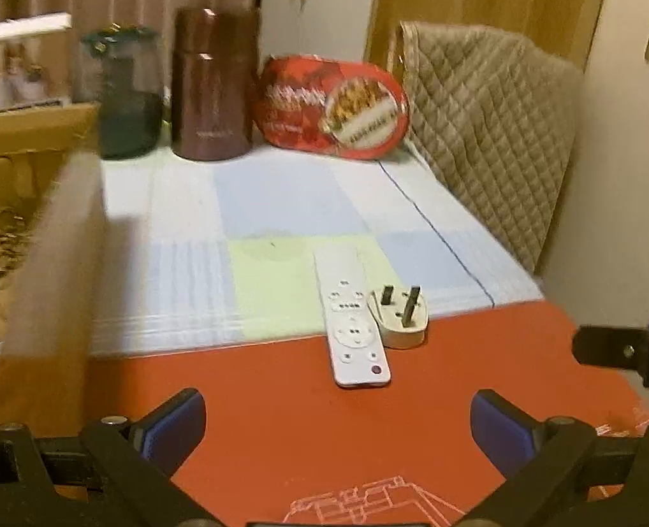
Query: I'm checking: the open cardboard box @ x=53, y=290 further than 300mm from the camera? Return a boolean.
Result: False
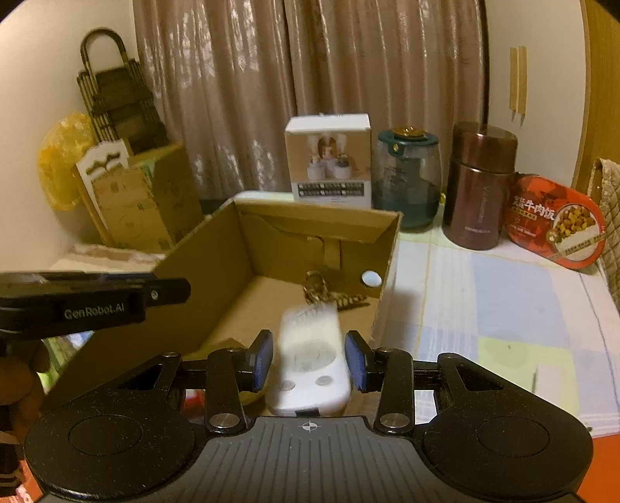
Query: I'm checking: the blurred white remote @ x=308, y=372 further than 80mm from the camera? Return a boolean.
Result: True
